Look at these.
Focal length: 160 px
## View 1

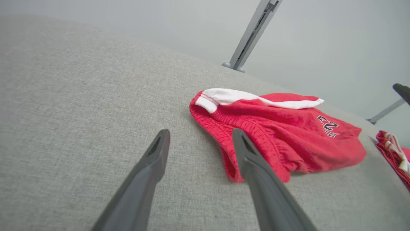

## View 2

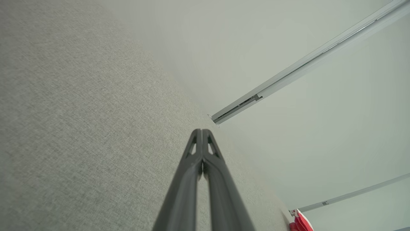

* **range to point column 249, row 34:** 0.631 metres
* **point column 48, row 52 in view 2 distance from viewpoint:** 0.167 metres
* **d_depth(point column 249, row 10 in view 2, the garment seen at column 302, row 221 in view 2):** 0.100 metres
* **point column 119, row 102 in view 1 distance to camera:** 0.183 metres
